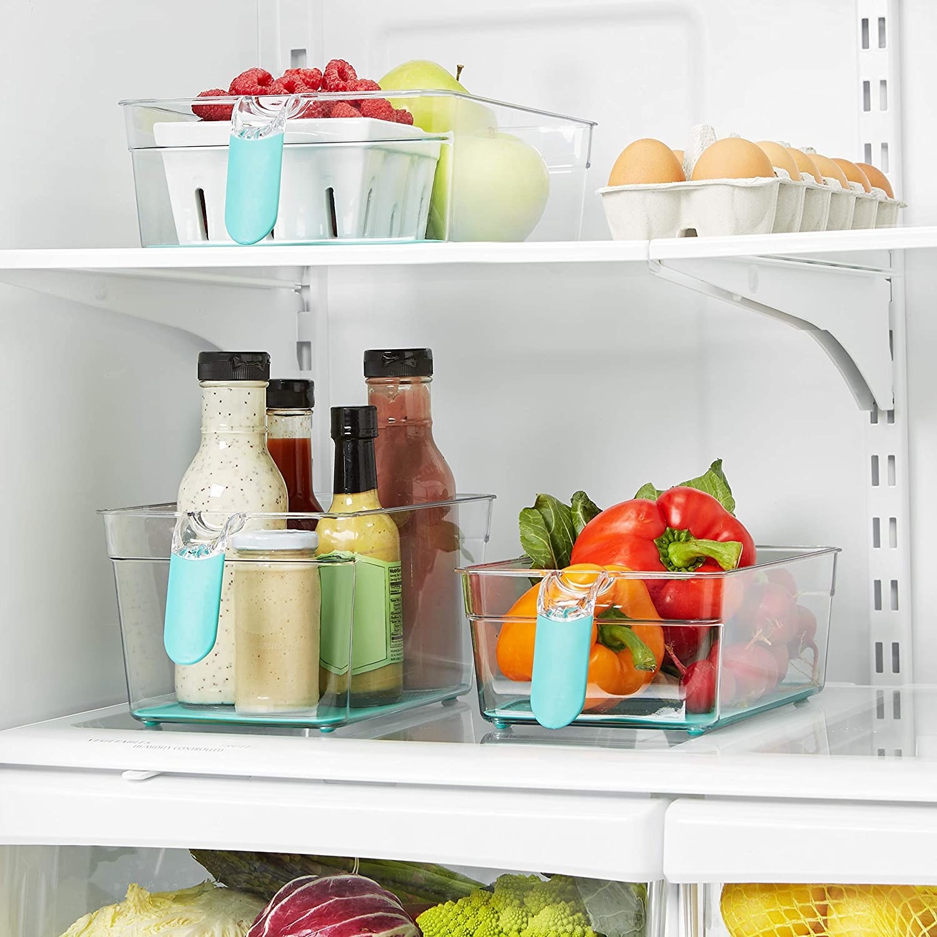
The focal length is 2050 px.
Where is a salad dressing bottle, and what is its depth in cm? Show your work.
Pixel: (228, 492)
Opposite edges: (209, 703), (240, 351)
Apparent size = sqrt((240 - 209)^2 + (703 - 351)^2) = 353 px
Actual size ≈ 21.1 cm
Depth = focal length * actual size / apparent size = 2050 * 21.1 / 353 = 122.5 cm
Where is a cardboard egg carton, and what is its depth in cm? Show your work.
Pixel: (740, 203)
Opposite edges: (603, 203), (903, 203)
Apparent size = 903 - 603 = 300 px
Actual size ≈ 17.5 cm
Depth = focal length * actual size / apparent size = 2050 * 17.5 / 300 = 119.6 cm
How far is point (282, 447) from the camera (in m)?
1.28
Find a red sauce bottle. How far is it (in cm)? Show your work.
Pixel: (426, 526)
Opposite edges: (395, 348), (440, 686)
Apparent size = sqrt((440 - 395)^2 + (686 - 348)^2) = 341 px
Actual size ≈ 21.2 cm
Depth = focal length * actual size / apparent size = 2050 * 21.2 / 341 = 127.4 cm
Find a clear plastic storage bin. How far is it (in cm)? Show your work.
Pixel: (368, 173)
Opposite edges: (136, 170), (582, 173)
Apparent size = sqrt((582 - 136)^2 + (173 - 170)^2) = 446 px
Actual size ≈ 26.8 cm
Depth = focal length * actual size / apparent size = 2050 * 26.8 / 446 = 123.2 cm
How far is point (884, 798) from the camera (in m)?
1.06
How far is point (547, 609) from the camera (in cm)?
112.0
